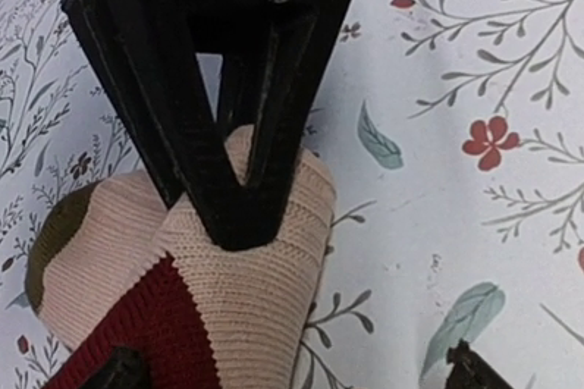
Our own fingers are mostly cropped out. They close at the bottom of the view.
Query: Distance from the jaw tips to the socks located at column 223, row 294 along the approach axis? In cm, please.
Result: Around 2.0 cm to go.
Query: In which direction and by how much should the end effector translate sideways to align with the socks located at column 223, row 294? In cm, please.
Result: Roughly 1.6 cm to the left for the socks located at column 223, row 294.
